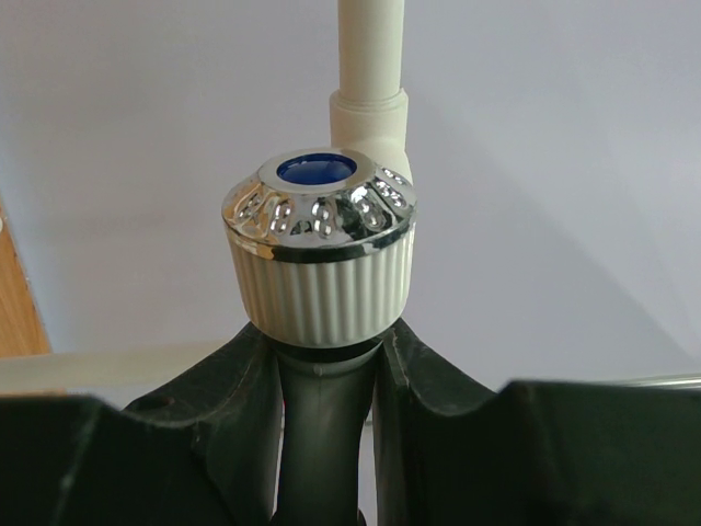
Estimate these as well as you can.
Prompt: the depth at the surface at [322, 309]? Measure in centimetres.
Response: 9.3 cm

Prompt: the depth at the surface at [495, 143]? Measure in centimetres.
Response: 56.3 cm

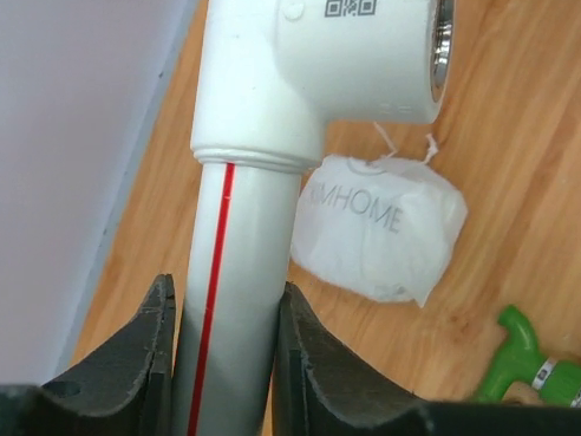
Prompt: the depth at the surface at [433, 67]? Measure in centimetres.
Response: 11.3 cm

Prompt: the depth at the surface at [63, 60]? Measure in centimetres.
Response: 54.6 cm

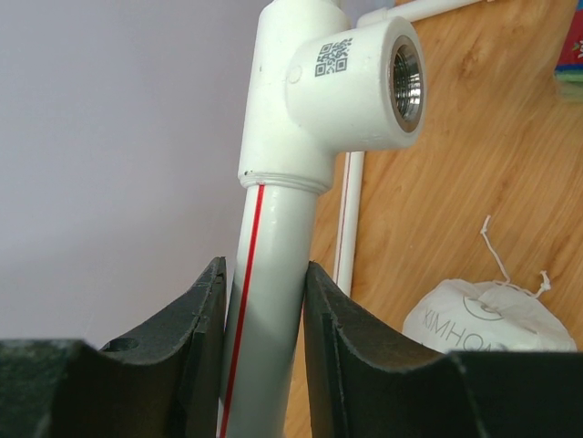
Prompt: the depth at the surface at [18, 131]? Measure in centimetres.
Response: 37.1 cm

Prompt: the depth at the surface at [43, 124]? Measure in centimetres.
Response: 38.3 cm

